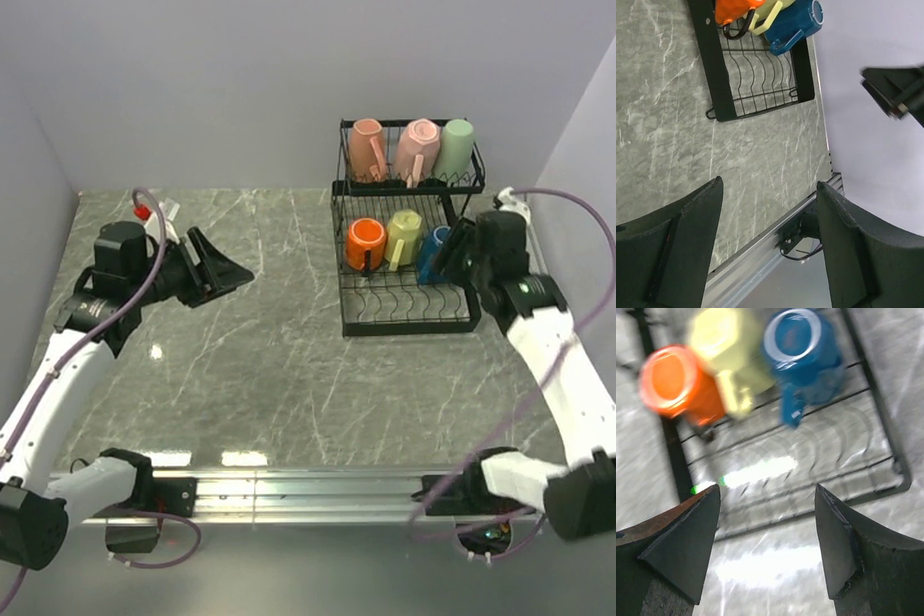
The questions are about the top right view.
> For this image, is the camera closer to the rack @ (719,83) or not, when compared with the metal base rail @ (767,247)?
Yep.
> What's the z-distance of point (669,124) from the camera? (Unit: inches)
15.5 in.
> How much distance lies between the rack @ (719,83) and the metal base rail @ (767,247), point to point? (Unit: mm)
374 mm.
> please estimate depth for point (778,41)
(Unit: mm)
522 mm.
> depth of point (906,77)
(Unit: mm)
374 mm.
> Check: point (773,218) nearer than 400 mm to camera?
Nope.
